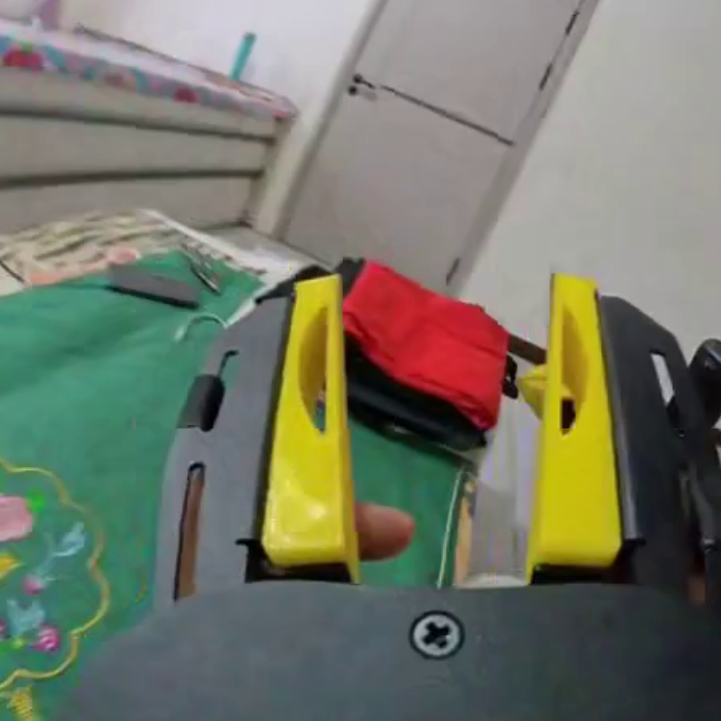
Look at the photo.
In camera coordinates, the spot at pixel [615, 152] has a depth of 198 cm.
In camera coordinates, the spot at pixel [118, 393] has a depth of 59 cm.
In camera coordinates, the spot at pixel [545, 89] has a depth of 197 cm.
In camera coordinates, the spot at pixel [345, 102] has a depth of 228 cm.
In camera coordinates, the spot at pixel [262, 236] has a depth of 267 cm.
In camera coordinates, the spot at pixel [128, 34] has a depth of 245 cm.
